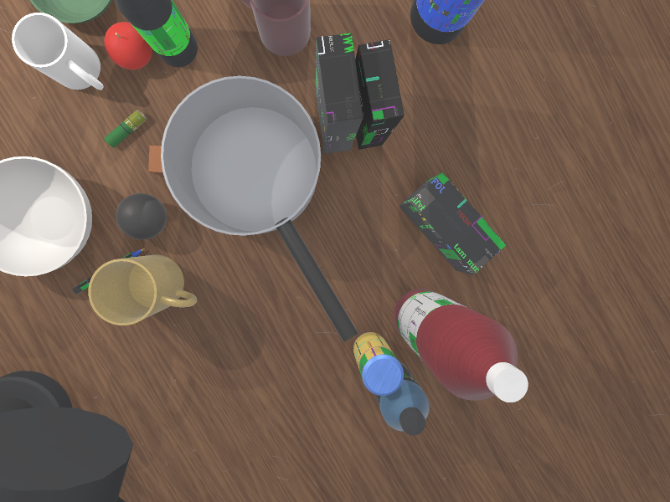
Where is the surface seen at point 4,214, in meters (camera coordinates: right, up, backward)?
(-0.479, 0.053, -0.620)

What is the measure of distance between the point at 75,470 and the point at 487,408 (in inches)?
23.19

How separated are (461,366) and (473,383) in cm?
1.8

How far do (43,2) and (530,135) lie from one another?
747 millimetres

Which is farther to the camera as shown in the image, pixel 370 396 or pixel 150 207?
pixel 370 396

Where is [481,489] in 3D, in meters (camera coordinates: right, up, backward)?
(0.237, -0.384, -0.689)

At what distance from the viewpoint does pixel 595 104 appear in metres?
0.674

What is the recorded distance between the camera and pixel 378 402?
58.6 cm

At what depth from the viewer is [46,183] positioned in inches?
24.74

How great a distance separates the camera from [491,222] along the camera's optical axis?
673mm

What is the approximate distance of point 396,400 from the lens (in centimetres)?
55.0

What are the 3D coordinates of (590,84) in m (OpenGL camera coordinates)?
(0.403, 0.263, -0.673)

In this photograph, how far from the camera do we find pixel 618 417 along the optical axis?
0.695 m

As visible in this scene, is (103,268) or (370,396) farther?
(370,396)

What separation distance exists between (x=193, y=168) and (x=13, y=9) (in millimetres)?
348

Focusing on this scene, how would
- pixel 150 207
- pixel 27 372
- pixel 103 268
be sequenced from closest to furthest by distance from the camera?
pixel 103 268
pixel 150 207
pixel 27 372

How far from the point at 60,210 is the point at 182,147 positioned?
0.218 meters

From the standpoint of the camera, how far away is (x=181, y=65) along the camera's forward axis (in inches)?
25.14

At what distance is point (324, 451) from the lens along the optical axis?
0.674m

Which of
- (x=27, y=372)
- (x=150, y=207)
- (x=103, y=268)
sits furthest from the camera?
(x=27, y=372)

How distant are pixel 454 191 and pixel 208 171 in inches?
14.24

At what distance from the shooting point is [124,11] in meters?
0.496
